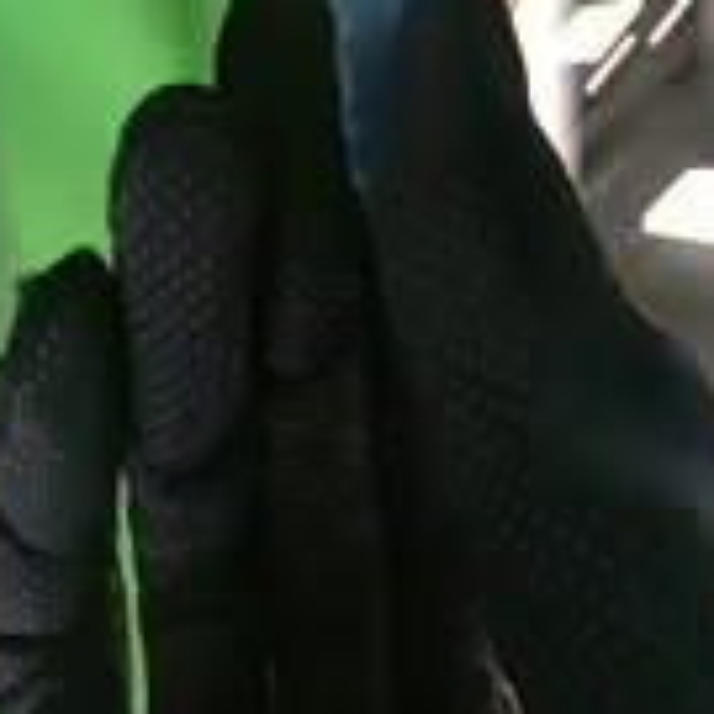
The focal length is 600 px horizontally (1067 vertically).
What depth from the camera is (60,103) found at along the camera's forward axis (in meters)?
1.07

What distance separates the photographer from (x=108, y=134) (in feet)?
3.79

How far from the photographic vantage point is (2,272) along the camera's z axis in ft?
3.34

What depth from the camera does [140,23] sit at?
1.18 metres
